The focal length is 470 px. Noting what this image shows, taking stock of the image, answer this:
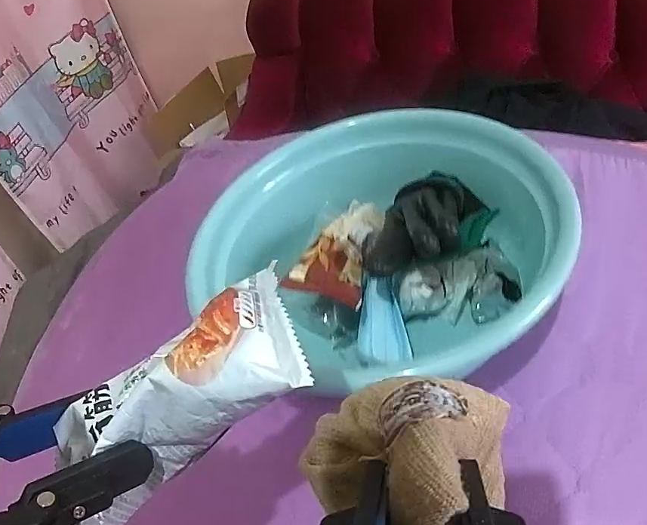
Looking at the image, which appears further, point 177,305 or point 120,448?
point 177,305

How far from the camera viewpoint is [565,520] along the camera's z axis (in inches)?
8.30

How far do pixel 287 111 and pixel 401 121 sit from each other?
2.634ft

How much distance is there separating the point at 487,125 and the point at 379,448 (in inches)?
12.04

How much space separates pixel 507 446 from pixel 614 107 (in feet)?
2.823

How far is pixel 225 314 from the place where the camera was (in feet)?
0.499

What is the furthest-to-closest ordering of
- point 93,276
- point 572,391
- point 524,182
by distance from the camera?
point 93,276
point 524,182
point 572,391

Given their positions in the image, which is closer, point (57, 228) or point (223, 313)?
point (223, 313)

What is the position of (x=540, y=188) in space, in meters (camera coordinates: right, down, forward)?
(0.148, -0.057, 0.298)

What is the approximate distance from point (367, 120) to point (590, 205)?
0.708 feet

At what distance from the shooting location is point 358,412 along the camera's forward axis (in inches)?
4.68

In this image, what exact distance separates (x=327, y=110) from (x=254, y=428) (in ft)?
3.160

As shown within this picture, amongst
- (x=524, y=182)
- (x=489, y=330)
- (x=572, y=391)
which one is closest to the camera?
(x=489, y=330)

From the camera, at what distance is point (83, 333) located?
1.503 ft

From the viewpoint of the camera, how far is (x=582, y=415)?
0.252m

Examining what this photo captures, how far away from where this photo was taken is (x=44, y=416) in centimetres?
16.3

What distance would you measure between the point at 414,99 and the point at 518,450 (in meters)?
0.953

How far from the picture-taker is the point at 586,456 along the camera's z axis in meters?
0.232

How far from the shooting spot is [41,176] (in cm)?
112.7

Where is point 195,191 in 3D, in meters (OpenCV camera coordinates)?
(-0.162, -0.093, 0.566)

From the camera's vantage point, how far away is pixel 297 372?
141mm

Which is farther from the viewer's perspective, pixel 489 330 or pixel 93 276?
pixel 93 276

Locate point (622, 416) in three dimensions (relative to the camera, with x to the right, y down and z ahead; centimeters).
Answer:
(19.0, 9.4, 23.9)
